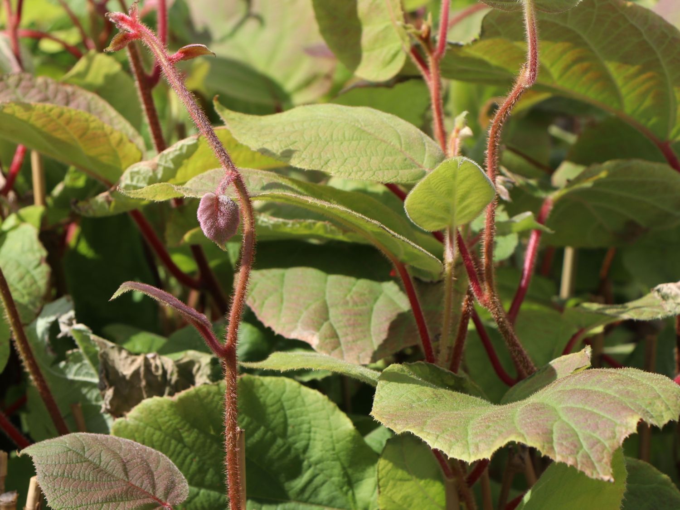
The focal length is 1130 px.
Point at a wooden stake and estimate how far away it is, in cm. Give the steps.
Pixel: (37, 178)
Edge pixels: (35, 151), (40, 205)
Apparent size = √((40 − 35)² + (205 − 151)²) = 54 px
Physical size ≈ 3.6 cm
Distance = focal length × physical size ÷ apparent size = 1130 × 3.6 ÷ 54 = 75.3 cm
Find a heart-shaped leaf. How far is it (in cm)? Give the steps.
Pixel: (339, 142)
Edge pixels: (225, 123), (443, 156)
Apparent size = √((443 − 225)² + (156 − 123)²) = 220 px
Physical size ≈ 11.6 cm
Distance = focal length × physical size ÷ apparent size = 1130 × 11.6 ÷ 220 = 59.6 cm
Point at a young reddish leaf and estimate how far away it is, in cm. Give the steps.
Pixel: (179, 307)
Edge pixels: (126, 281), (221, 345)
Apparent size = √((221 − 126)² + (345 − 281)²) = 115 px
Physical size ≈ 5.1 cm
Distance = focal length × physical size ÷ apparent size = 1130 × 5.1 ÷ 115 = 50.1 cm
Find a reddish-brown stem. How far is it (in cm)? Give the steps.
Pixel: (530, 262)
Edge pixels: (511, 323), (549, 196)
Apparent size = √((549 − 511)² + (323 − 196)²) = 133 px
Physical size ≈ 8.0 cm
Distance = focal length × physical size ÷ apparent size = 1130 × 8.0 ÷ 133 = 68.0 cm
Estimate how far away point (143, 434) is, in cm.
59.0
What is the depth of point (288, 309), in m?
0.646
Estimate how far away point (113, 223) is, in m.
0.805
